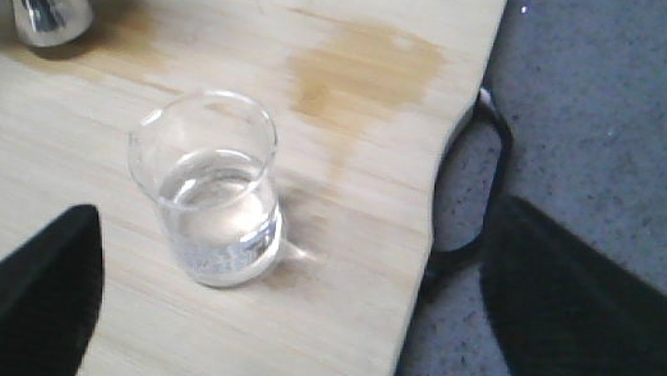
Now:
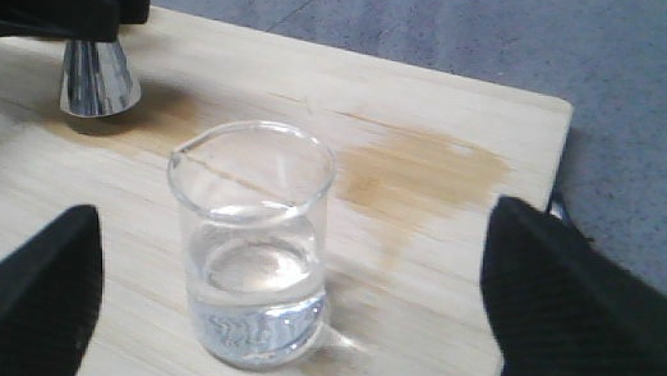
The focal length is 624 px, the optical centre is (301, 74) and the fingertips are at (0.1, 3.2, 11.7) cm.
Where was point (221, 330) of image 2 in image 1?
[196, 262]
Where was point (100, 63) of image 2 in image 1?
out of view
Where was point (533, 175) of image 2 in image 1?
[467, 66]
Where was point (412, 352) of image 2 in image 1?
[354, 257]
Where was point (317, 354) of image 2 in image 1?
[278, 268]
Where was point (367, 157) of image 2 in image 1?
[316, 61]
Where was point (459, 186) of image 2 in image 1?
[399, 85]
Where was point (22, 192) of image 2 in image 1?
[2, 132]
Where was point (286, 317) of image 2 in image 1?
[250, 244]
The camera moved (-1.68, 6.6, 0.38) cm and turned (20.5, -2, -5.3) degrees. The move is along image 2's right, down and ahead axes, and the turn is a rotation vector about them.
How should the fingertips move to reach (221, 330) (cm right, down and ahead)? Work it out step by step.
Same point in image 1: (196, 262)
Lens distortion: small
Corrected for the turn = (196, 262) rotated by (-20.5, 2, 5.3) degrees = (168, 533)
Shift in y = 533 − 330 = 203 px
Pixels from centre = 533 − 74 = 459 px
Depth = (focal length × move down − pixels from centre × move ahead) ÷ shift = (624 × 6.6 − 459 × 0.38) ÷ 203 = (4118.4 − 174.42) ÷ 203 = 3943.98 ÷ 203 = 19.4 cm
Right of the camera = (x − centre x) × depth ÷ focal length = (221 − 301) × 19.4 ÷ 624 = -2.5 cm
Down from the camera = (y − centre y) × depth ÷ focal length = (330 − 74) × 19.4 ÷ 624 = 8.0 cm
From the fingertips = (right, down, depth) − fingertips = (-2.5, 8.0, 19.4) − (0.1, 3.2, 11.7) = (-2.6, 4.8, 7.7) cm
Between the fingers? no
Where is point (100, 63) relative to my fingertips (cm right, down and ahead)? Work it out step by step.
Same point in image 1: out of view, so can't triangulate
Depth by eye ≈ 29.9 cm
Right of the camera = (x − centre x) × depth ÷ focal length = (100 − 301) × 29.9 ÷ 624 = -9.6 cm
Down from the camera = (y − centre y) × depth ÷ focal length = (63 − 74) × 29.9 ÷ 624 = -0.5 cm
From the fingertips = (right, down, depth) − fingertips = (-9.6, -0.5, 29.9) − (0.1, 3.2, 11.7) = (-9.7, -3.7, 18.2) cm
Between the fingers? no
